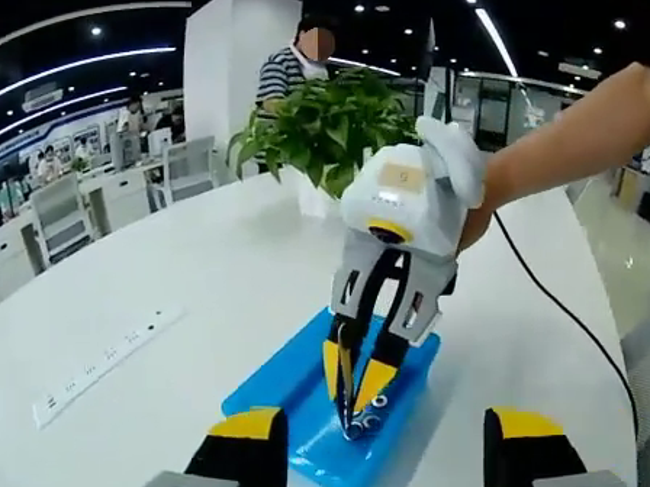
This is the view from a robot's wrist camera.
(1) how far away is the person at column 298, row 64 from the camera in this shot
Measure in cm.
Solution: 135.3 cm
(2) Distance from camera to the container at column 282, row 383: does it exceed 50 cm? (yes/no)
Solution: no
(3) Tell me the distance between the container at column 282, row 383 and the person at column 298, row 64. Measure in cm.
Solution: 150.4 cm
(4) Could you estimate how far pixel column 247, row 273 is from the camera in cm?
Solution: 49.8 cm
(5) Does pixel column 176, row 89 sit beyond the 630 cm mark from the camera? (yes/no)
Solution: no
